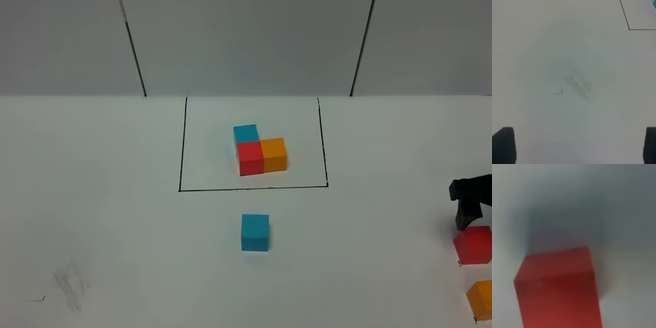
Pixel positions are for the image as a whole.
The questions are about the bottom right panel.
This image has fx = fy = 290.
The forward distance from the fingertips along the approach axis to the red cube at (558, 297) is 3.0 centimetres.
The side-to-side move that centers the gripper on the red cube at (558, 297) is 0.4 centimetres left.
